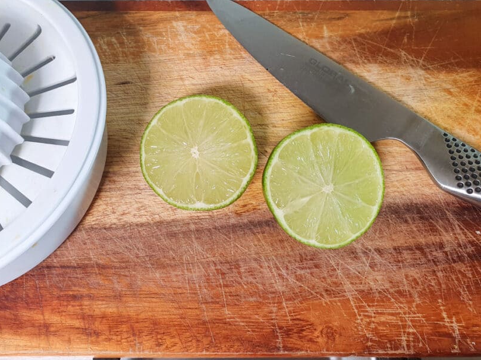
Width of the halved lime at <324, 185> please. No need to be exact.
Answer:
5 cm
